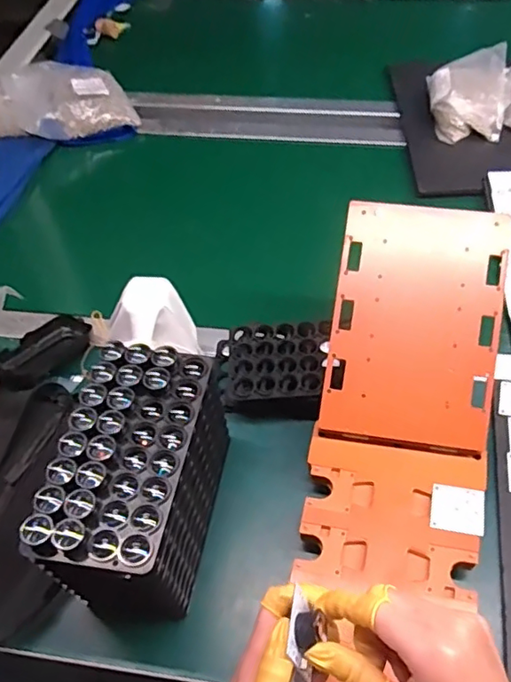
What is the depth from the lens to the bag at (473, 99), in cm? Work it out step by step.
Edge pixels: (495, 45), (495, 142)
True span parallel to the image plane ≈ 15.3 cm
Apparent span = 142 - 45 = 97 px
Focal length ≈ 560 px
Depth = focal length · true span / apparent span = 560 · 15.3 / 97 = 88.3 cm
